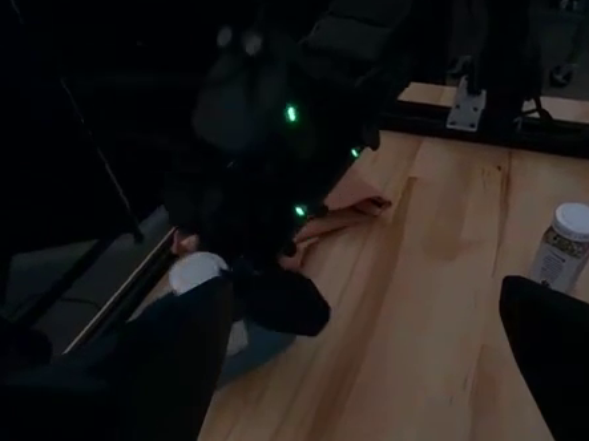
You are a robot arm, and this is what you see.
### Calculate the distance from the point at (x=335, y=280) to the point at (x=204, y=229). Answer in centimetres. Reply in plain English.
The 3D distance between the point at (x=335, y=280) and the point at (x=204, y=229) comes to 26.2cm.

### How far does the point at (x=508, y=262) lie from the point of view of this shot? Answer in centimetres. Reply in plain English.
The depth of the point at (x=508, y=262) is 50.1cm.

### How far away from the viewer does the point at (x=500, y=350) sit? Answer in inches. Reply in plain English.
Looking through the camera, the point at (x=500, y=350) is about 16.7in away.

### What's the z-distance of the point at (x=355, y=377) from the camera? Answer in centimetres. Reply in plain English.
The camera sees the point at (x=355, y=377) at a depth of 42.6cm.

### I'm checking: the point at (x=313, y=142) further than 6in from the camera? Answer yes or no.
Yes

